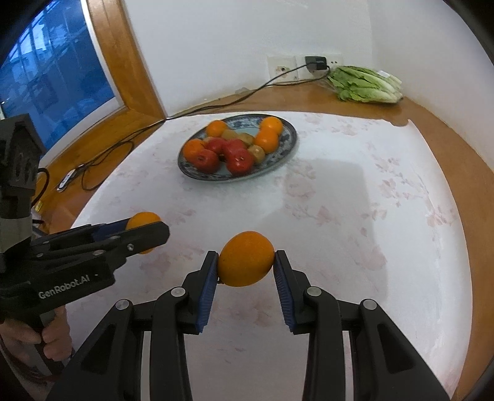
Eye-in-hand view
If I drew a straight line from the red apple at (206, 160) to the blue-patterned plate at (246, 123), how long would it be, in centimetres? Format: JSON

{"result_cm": 13.8}

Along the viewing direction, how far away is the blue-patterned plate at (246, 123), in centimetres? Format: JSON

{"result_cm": 31.4}

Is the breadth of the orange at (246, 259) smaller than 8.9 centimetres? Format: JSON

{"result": true}

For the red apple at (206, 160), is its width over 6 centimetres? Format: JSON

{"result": false}

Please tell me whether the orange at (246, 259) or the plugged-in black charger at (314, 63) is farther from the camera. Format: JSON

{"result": "plugged-in black charger"}

